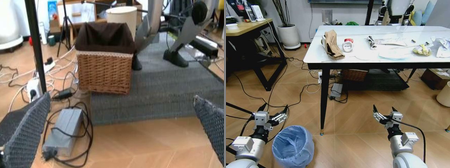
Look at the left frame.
What depth would a depth sensor at the camera report for the grey adapter at column 62, row 123? 91.8 cm
Estimate the distance from the camera to the wicker basket at column 105, row 61. 90.4 cm
Which is farther out, the point at column 8, row 37 or the point at column 53, row 91? the point at column 8, row 37
Is the point at column 40, row 17 or is the point at column 104, row 74 the farther one from the camera? the point at column 40, row 17
